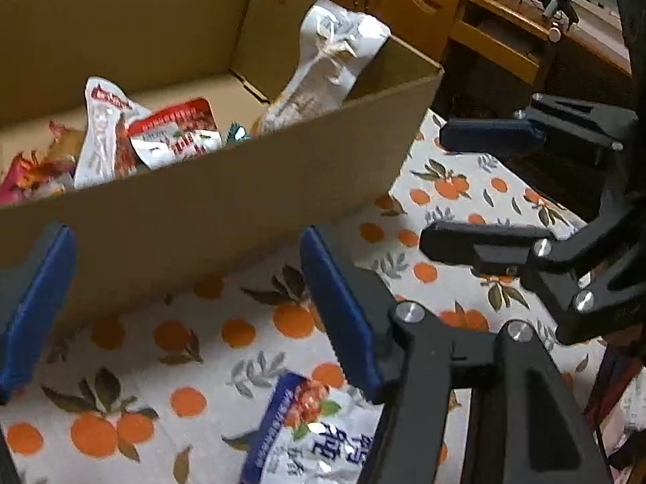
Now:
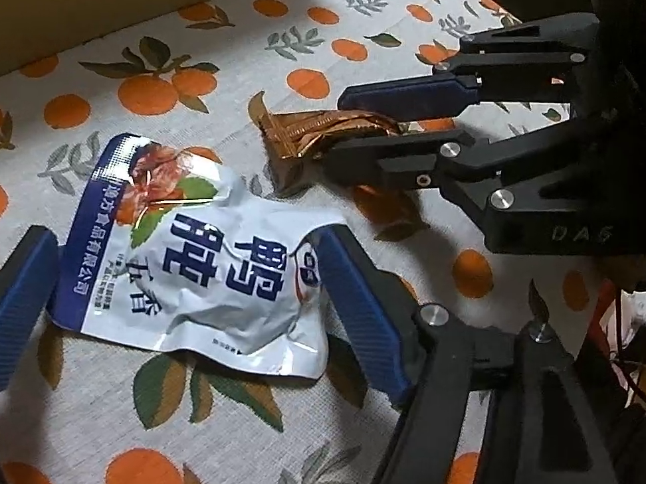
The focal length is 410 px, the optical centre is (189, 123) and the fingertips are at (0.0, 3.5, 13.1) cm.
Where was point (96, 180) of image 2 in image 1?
[273, 399]
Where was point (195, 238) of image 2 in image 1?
[331, 436]
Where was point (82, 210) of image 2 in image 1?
[264, 420]
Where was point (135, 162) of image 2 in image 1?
[294, 389]
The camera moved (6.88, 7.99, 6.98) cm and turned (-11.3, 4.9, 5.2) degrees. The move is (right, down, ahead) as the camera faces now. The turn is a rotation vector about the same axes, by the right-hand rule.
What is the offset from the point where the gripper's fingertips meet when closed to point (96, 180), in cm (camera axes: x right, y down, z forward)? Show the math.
In image 1: (273, 399)
Lens distortion: too large to triangulate
Estimated depth ≈ 12.2 cm
Right of the camera = (x − centre x) × depth ÷ focal length = (96 − 189) × 12.2 ÷ 410 = -2.8 cm
Down from the camera = (y − centre y) × depth ÷ focal length = (180 − 123) × 12.2 ÷ 410 = 1.7 cm
Offset = (right, down, depth) − fingertips = (-2.8, 1.7, 12.2) − (0.0, 3.5, 13.1) = (-2.8, -1.8, -0.9) cm
Would the fingertips close on that exact spot? no
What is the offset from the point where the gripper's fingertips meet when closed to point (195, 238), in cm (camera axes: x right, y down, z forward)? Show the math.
In image 1: (331, 436)
Lens distortion: too large to triangulate
Estimated depth ≈ 10.9 cm
Right of the camera = (x − centre x) × depth ÷ focal length = (195 − 189) × 10.9 ÷ 410 = 0.2 cm
Down from the camera = (y − centre y) × depth ÷ focal length = (238 − 123) × 10.9 ÷ 410 = 3.1 cm
Offset = (right, down, depth) − fingertips = (0.2, 3.1, 10.9) − (0.0, 3.5, 13.1) = (0.2, -0.4, -2.2) cm
Would the fingertips close on that exact spot? yes
